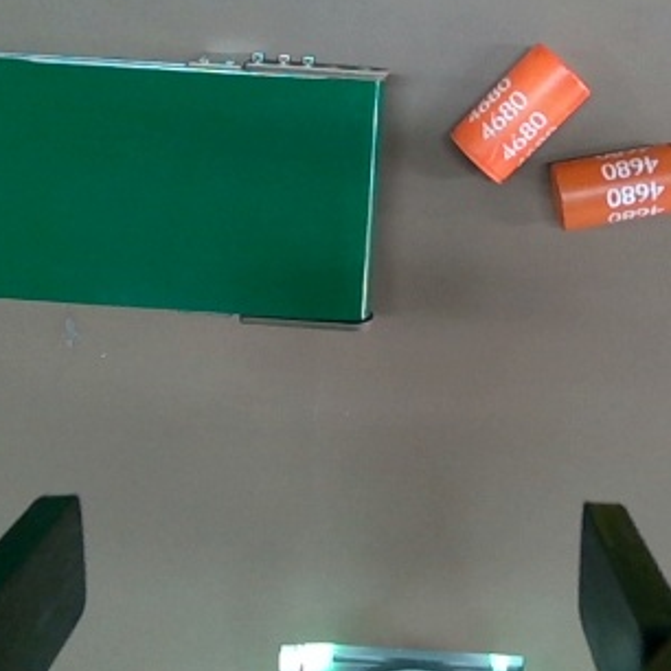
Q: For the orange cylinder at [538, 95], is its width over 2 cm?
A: yes
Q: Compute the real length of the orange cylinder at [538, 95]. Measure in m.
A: 0.081 m
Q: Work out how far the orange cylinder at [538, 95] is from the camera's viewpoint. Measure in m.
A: 0.517 m
